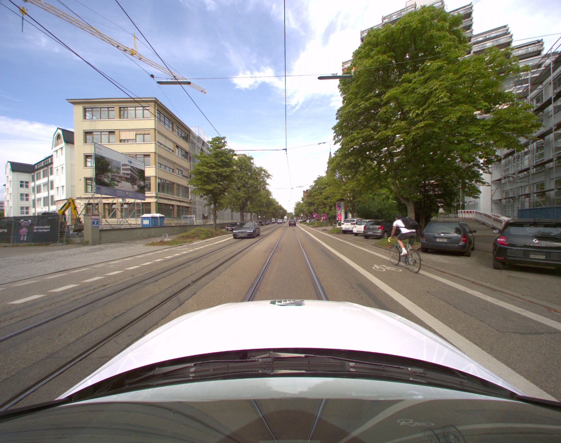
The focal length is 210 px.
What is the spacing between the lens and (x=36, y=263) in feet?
27.6

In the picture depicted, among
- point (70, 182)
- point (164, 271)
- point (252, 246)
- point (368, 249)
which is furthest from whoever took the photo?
point (70, 182)

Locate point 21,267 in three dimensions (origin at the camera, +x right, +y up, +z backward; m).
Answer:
(-9.82, -1.72, -7.83)

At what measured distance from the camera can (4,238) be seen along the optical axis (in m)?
14.0

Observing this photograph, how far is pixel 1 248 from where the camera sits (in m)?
12.9

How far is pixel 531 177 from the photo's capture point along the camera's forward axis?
52.0 ft

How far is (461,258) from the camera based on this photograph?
8.01 metres

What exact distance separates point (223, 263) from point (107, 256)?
6765 millimetres

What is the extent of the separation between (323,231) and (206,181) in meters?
15.9

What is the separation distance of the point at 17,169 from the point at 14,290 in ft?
322

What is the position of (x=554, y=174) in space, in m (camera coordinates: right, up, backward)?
(19.19, 3.19, -14.91)

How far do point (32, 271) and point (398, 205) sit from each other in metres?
23.8

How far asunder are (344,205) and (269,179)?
14.0m

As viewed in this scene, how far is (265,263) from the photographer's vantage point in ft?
24.7

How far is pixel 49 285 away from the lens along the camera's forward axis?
5.18 meters

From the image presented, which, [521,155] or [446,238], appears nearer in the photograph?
[446,238]

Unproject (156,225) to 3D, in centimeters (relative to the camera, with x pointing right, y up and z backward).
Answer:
(-1336, -56, -2186)

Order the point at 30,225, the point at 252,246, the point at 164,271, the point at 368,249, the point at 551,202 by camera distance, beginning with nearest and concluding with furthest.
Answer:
the point at 164,271
the point at 368,249
the point at 252,246
the point at 30,225
the point at 551,202

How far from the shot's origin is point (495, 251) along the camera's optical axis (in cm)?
627

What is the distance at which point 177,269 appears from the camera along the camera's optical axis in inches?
266

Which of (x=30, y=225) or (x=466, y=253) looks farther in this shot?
(x=30, y=225)

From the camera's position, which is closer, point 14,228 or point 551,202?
point 14,228

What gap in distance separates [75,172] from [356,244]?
185ft
